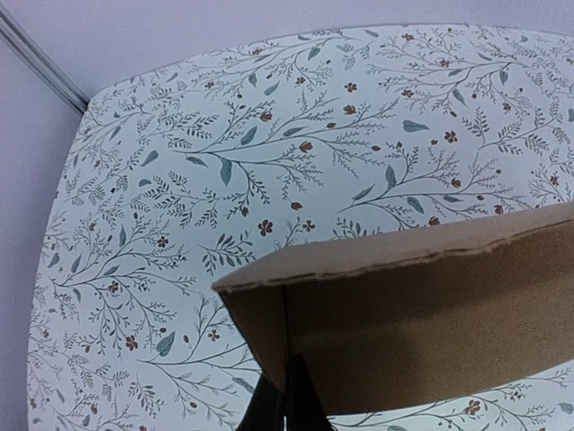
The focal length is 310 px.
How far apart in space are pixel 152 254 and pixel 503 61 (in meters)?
0.554

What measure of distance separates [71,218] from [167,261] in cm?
21.5

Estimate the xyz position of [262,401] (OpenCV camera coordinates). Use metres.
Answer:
(-0.005, 0.047, 0.066)

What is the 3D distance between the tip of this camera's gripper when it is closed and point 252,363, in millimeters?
201

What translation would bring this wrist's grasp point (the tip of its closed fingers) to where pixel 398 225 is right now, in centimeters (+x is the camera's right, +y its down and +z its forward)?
(11.3, -3.8, 19.6)

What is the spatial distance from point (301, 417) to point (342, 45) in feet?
1.514

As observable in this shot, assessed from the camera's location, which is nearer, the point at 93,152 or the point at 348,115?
the point at 348,115

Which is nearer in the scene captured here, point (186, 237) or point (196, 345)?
point (196, 345)

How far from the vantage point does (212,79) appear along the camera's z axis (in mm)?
438

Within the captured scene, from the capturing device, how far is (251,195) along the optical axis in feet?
1.113

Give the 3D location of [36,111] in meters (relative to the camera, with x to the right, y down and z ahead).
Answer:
(-0.473, -0.188, 0.431)

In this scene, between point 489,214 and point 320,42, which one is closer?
point 489,214

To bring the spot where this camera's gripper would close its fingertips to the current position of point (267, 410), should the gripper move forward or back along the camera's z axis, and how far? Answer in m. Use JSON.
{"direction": "back", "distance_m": 0.030}

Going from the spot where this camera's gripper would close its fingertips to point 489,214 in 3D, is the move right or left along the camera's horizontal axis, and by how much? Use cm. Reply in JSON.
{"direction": "right", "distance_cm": 21.2}

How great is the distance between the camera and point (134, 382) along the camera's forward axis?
0.282m

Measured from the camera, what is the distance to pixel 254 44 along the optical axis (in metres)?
0.451

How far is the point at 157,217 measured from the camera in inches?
14.12

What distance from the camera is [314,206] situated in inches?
12.46

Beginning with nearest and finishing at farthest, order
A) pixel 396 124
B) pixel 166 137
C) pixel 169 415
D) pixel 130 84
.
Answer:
pixel 169 415 < pixel 396 124 < pixel 166 137 < pixel 130 84

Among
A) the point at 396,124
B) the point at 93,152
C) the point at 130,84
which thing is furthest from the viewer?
the point at 130,84

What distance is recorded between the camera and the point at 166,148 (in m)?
0.400

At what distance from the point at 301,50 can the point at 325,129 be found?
162 mm

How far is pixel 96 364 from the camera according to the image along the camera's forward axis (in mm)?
300

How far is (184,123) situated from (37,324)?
38.8cm

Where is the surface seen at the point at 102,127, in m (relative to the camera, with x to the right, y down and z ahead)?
(-0.323, -0.148, 0.466)

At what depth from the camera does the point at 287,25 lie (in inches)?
16.83

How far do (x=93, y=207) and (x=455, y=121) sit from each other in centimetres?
50.4
